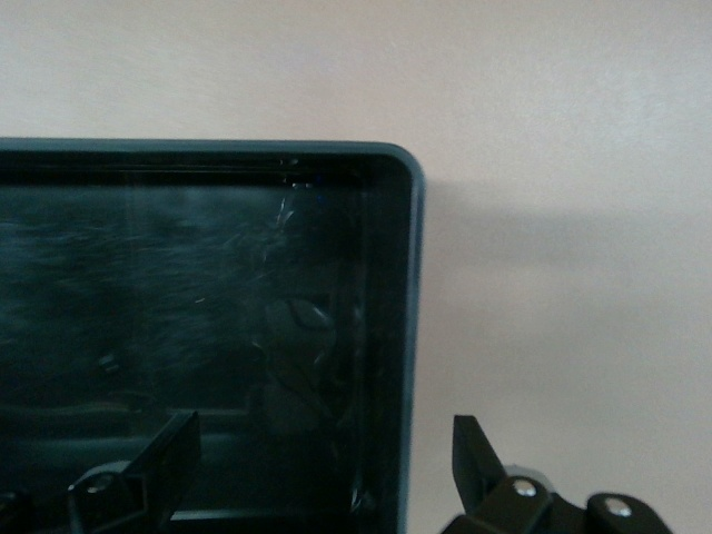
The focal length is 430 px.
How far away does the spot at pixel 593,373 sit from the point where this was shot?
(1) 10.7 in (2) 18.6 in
1
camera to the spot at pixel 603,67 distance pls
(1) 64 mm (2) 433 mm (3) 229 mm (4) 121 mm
3
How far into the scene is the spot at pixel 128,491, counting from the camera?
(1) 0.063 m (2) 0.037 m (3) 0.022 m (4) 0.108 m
4
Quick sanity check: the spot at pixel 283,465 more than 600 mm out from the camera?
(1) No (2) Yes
1
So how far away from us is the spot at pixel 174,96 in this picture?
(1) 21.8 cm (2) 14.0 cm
1
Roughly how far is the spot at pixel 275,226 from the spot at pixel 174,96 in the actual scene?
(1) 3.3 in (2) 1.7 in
1
